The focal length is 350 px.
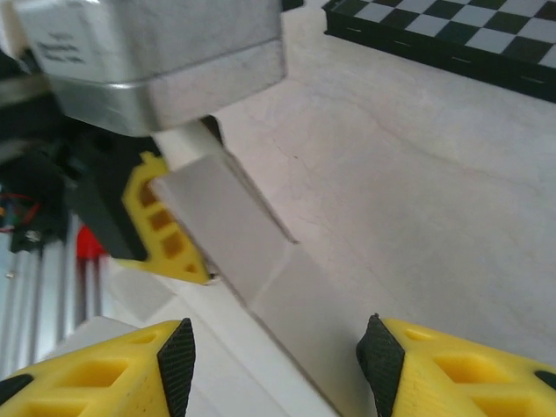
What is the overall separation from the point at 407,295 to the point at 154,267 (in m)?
0.241

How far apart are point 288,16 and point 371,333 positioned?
62.8 cm

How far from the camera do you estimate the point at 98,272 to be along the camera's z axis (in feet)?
1.240

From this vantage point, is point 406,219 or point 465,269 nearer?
point 465,269

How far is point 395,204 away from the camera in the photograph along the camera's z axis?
1.161 feet

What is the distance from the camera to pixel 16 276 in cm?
39.1

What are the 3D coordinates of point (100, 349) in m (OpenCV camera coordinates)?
(-0.037, 0.030, 0.072)

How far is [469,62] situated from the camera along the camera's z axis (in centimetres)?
41.7

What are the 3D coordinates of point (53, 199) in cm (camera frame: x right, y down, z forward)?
(-29.0, -1.1, 43.9)

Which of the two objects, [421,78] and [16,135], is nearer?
[16,135]

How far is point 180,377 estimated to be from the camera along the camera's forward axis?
0.083m

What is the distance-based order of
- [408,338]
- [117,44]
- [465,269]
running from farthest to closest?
[465,269], [408,338], [117,44]

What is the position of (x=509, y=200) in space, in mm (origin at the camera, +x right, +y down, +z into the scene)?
(223, -8, 332)

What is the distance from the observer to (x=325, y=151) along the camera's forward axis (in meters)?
0.411

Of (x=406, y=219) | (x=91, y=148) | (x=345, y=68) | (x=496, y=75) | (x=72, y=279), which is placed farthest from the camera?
(x=345, y=68)

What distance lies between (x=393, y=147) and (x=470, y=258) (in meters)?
0.148

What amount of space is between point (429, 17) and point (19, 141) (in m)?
0.502

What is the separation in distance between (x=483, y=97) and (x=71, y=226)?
0.524 meters

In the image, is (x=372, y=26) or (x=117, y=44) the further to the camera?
(x=372, y=26)

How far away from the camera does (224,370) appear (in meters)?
0.275

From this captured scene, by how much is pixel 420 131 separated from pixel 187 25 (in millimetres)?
392

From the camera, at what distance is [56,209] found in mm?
431

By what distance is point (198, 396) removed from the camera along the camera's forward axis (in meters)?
0.271
